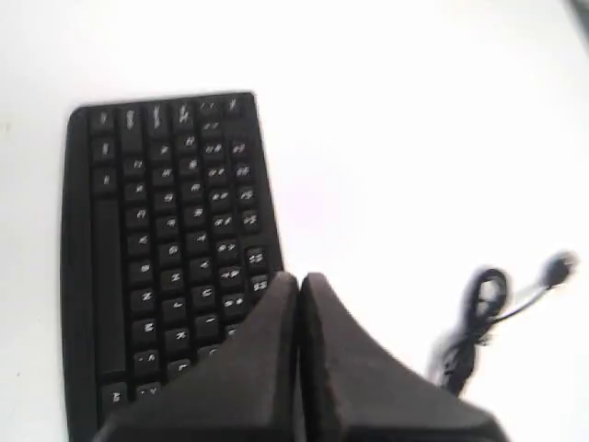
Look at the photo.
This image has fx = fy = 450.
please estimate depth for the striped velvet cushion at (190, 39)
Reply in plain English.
This photo doesn't show any striped velvet cushion.
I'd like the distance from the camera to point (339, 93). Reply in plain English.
The distance between the lens and point (339, 93) is 39.6 cm.
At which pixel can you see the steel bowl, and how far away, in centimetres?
I'd need a view that shows the steel bowl, and this one doesn't.
